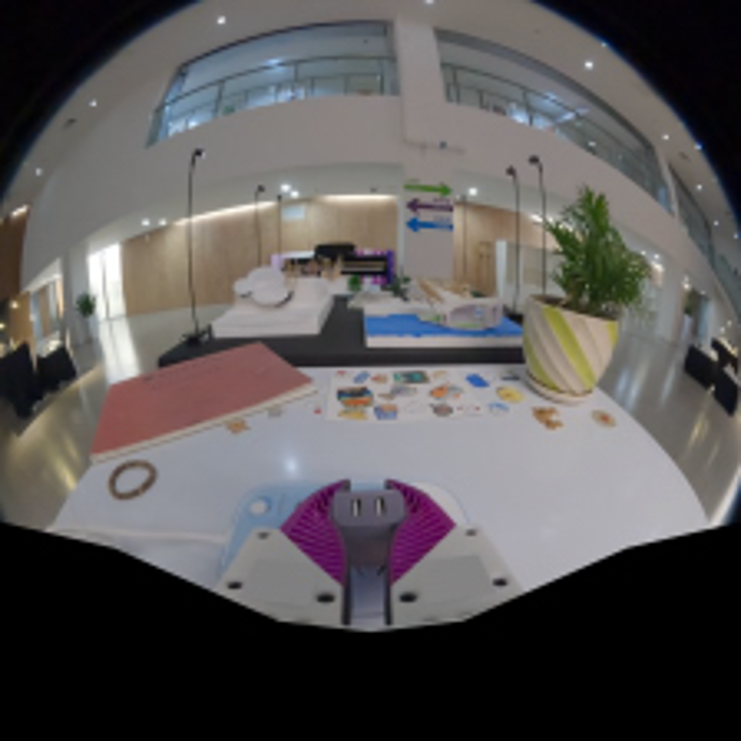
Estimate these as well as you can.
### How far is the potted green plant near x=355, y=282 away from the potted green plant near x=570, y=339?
98.1 centimetres or so.

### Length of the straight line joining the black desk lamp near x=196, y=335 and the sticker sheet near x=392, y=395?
About 64.4 centimetres.

